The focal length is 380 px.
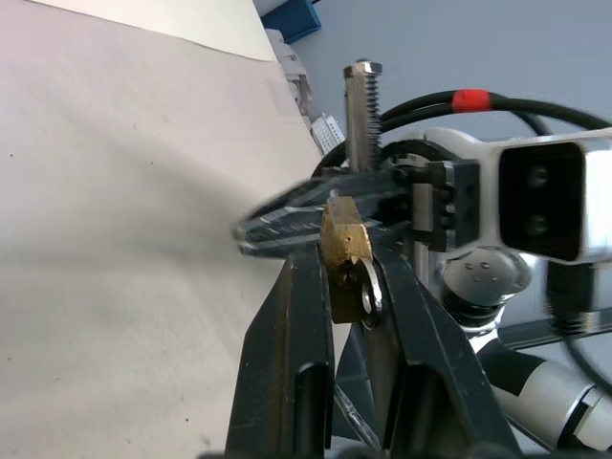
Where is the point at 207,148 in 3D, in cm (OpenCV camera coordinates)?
(-8.9, -7.3, 33.5)

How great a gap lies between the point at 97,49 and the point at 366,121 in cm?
20.3

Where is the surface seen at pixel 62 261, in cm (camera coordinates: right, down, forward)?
(-11.7, 1.5, 17.8)

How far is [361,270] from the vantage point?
0.269ft

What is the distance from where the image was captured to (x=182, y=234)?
0.262 m

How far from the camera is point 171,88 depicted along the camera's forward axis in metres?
0.316

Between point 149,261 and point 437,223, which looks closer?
point 437,223

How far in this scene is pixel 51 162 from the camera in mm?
190

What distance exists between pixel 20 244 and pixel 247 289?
0.563 feet

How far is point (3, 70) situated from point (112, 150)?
6.4cm

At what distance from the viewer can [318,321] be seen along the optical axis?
0.222 feet

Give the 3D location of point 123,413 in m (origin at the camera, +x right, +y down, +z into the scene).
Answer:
(-0.089, 0.088, 0.179)

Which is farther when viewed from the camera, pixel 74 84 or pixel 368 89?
pixel 74 84

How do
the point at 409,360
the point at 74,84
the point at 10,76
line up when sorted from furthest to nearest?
the point at 74,84
the point at 10,76
the point at 409,360

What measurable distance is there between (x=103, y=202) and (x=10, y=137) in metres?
0.052

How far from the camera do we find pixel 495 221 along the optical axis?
5.98 inches

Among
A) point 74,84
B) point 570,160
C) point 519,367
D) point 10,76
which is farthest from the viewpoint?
point 519,367

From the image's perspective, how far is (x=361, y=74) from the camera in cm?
15.7

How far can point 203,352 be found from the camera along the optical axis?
24.1 cm

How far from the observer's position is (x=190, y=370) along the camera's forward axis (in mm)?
226

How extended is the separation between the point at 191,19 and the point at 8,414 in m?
0.389

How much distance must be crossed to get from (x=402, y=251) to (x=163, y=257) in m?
0.152
